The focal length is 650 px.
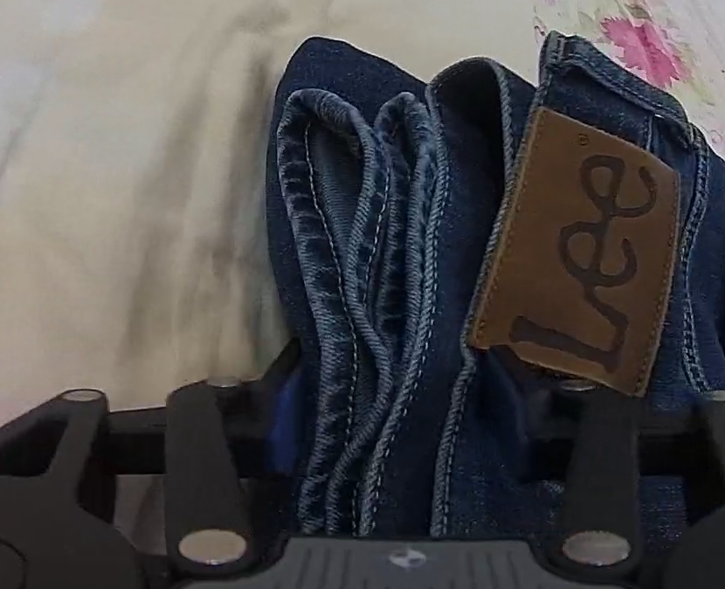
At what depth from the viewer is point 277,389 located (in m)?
0.108

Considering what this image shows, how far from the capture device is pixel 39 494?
0.069m

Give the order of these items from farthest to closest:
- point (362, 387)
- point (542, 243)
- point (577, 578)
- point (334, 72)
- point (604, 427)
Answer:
point (334, 72) > point (542, 243) > point (362, 387) > point (604, 427) > point (577, 578)

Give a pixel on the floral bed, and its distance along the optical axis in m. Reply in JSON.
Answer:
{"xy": [55, 57], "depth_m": 0.148}

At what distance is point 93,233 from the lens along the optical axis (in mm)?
138

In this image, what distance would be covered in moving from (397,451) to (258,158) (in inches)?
3.45

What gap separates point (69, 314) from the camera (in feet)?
0.424

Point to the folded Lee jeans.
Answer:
(492,232)

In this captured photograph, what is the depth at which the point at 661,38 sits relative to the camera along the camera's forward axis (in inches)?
16.47

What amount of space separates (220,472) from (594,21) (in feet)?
1.233

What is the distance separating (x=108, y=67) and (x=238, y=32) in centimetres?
4.7

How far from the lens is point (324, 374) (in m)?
0.132

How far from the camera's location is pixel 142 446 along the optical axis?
0.094 meters

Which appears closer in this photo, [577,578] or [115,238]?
[577,578]

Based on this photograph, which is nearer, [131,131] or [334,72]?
[131,131]

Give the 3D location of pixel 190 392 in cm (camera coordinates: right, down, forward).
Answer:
(-2.7, 1.6, 10.1)

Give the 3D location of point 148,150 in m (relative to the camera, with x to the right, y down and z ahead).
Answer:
(-0.054, -0.035, 0.154)

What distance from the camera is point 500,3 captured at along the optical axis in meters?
0.299

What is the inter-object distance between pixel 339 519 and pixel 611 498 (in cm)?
6.8
